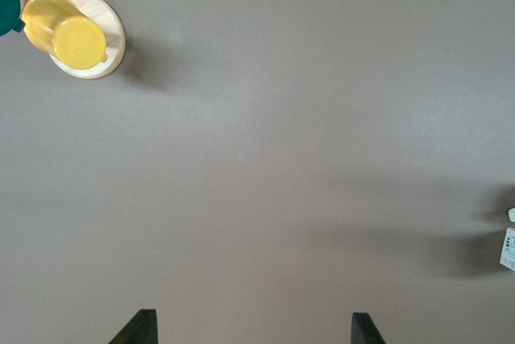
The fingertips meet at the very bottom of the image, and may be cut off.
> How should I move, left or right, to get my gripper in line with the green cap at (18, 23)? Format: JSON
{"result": "left"}
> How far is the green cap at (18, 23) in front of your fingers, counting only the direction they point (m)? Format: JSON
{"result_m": 0.19}
